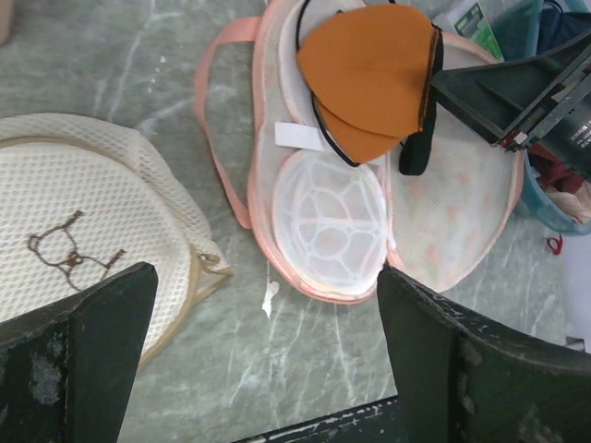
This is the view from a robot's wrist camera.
**Can you tell me which is farther away, the surface at (344, 364) or the surface at (501, 297)? Answer in a sentence.**
That would be the surface at (501, 297).

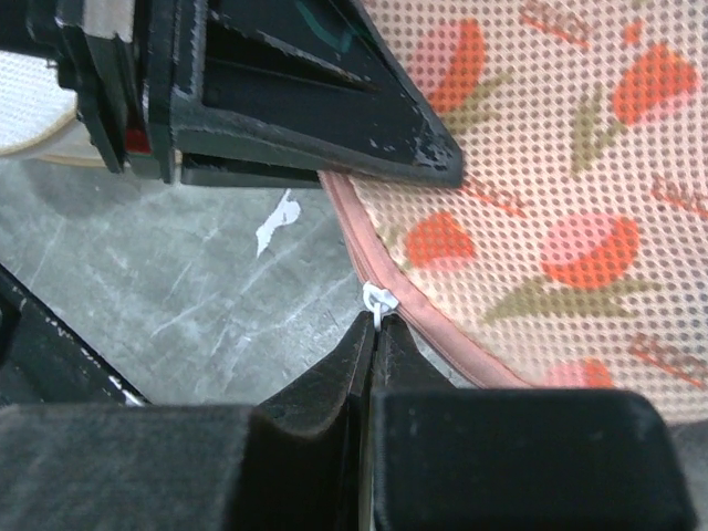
**Can you tell me which is farther away, the surface at (679, 451) or the surface at (530, 287)? Answer in a sentence.**
That would be the surface at (679, 451).

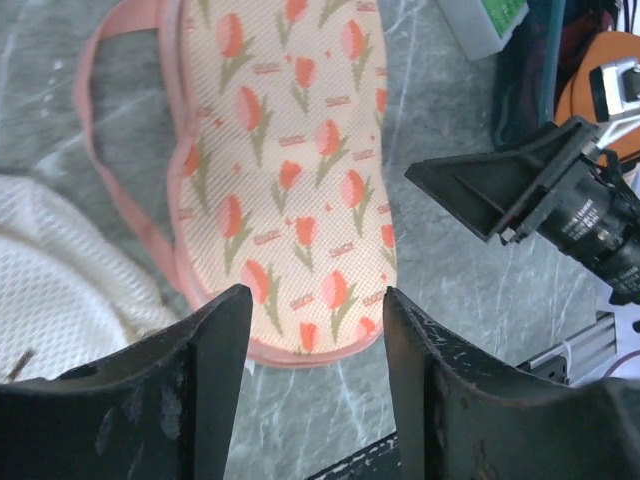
**Can you tell me which is farther away, the surface at (543, 287) or the surface at (630, 23)? Answer in a sentence.**
That would be the surface at (543, 287).

